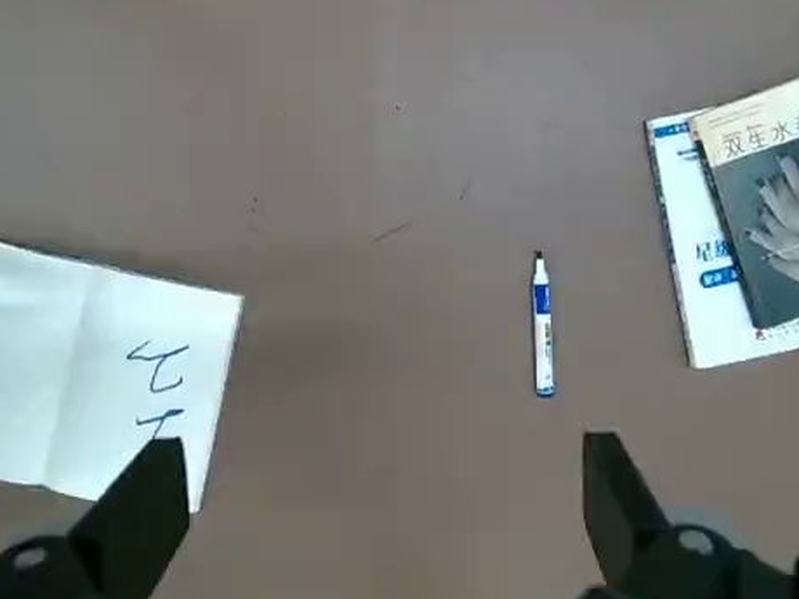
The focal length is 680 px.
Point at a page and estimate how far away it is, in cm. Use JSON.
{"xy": [150, 365], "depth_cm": 61.9}
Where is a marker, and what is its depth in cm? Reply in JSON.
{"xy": [542, 320], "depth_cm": 62.4}
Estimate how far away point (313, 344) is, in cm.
62.9
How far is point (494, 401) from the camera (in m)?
0.636
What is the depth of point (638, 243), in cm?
63.2
